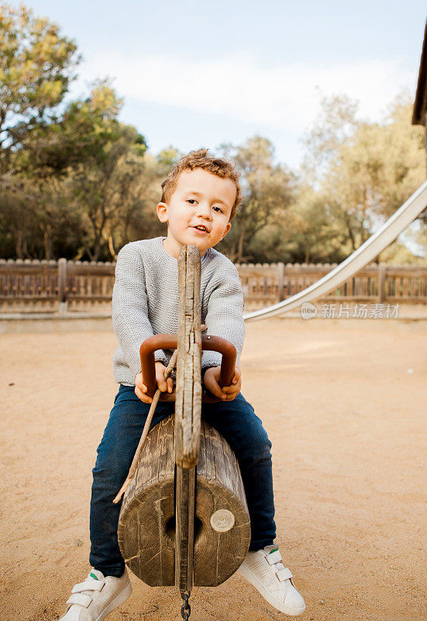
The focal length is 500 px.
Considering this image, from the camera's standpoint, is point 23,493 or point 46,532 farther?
point 23,493

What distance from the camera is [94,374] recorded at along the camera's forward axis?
646 cm

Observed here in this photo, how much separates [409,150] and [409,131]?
1117mm

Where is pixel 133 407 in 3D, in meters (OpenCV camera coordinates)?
(-0.27, 0.32, 1.67)

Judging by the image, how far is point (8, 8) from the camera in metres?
14.9

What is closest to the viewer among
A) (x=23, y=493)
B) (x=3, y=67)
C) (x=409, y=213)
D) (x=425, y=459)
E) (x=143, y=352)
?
(x=143, y=352)

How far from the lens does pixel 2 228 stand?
23.1m

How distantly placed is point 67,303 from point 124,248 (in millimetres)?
11090

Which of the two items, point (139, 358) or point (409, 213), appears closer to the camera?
point (139, 358)

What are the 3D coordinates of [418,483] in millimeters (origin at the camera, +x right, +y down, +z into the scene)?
(1258, 1060, 3070)

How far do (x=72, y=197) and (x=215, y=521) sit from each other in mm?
22223

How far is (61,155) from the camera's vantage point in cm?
1711

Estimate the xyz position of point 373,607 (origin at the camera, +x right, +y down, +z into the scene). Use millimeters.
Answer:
(595, 1104, 1860)

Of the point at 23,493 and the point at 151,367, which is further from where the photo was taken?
the point at 23,493

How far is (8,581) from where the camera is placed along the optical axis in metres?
2.00

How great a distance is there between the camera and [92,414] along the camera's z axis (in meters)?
4.55

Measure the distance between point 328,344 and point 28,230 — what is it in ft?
59.9

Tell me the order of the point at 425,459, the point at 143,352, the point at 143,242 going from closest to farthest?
the point at 143,352 → the point at 143,242 → the point at 425,459

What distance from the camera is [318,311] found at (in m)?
13.4

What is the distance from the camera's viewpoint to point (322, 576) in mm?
2084

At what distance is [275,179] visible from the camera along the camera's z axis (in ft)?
84.8

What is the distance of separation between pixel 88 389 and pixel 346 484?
11.0ft

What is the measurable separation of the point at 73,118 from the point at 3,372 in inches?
493
